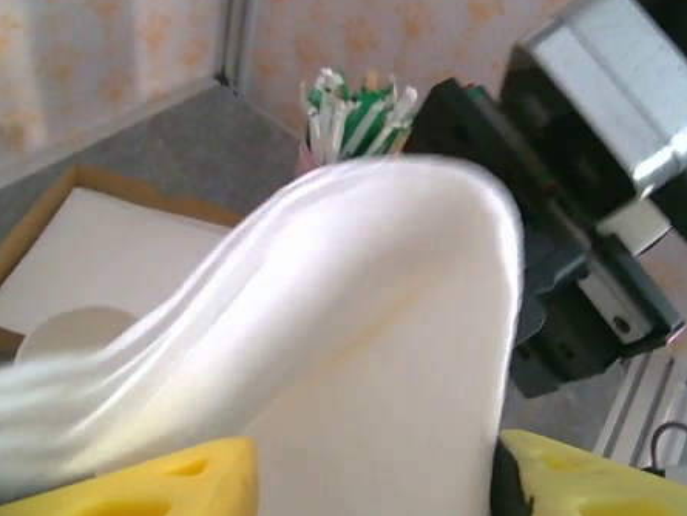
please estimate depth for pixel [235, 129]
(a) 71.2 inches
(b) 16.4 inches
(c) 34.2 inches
(c) 34.2 inches

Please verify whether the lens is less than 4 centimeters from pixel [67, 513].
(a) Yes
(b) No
(b) No

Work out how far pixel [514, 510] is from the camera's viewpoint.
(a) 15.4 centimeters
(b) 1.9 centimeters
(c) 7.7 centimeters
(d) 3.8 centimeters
(c) 7.7 centimeters

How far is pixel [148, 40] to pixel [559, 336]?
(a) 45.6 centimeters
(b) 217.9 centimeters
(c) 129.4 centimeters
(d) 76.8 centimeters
(d) 76.8 centimeters

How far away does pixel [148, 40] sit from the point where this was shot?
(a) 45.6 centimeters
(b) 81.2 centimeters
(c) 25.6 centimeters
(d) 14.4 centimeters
(b) 81.2 centimeters

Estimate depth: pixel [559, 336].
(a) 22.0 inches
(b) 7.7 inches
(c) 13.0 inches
(b) 7.7 inches

